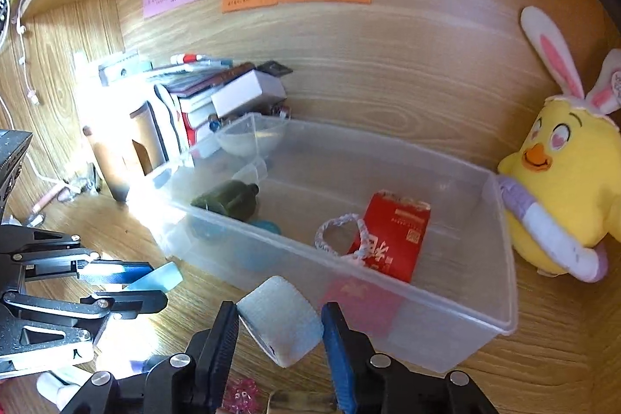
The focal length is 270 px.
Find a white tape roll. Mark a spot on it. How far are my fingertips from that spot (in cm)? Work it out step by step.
Where the fingertips would meet: at (279, 318), depth ≈ 12.9 cm
White tape roll: at (276, 313), depth ≈ 10.7 cm
Forward = object depth - fingertip depth = 10.7 - 12.9 = -2.2 cm
Right of the fingertips ≈ -0.1 cm
Down from the fingertips ≈ -0.8 cm
Distance = √(forward² + right² + down²) = √((-2.2)² + (-0.1)² + (-0.8)²) = 2.3 cm
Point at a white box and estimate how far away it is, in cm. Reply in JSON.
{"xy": [254, 89], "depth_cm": 27.9}
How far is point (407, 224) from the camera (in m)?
0.203
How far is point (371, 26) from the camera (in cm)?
22.3
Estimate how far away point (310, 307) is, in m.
0.109
